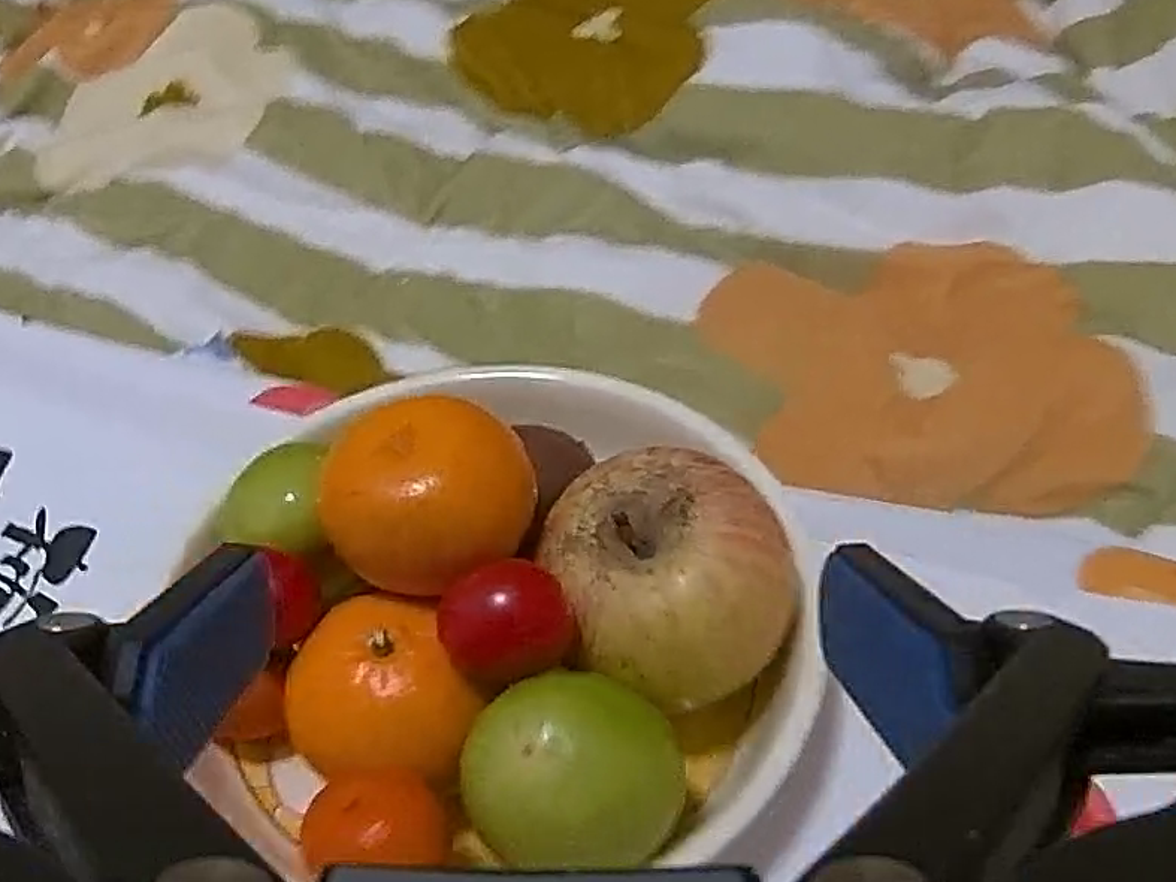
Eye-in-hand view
Taking image rows numbered from the top, is the row of the yellowish-red apple minus the row of the round green fruit at (571,770) positive or negative?
A) negative
B) positive
Answer: A
Assuming the lens faces south, is the yellowish-red apple west or east of the large glossy orange at (425,495)?
A) west
B) east
Answer: A
Could the gripper sweep through the whole right half of the photo and hit the smaller orange at (384,689)?
A) no
B) yes
Answer: A
If you were aiming the camera, would you swing it left or right to put the smaller orange at (384,689) dead centre?
A) left
B) right
Answer: A
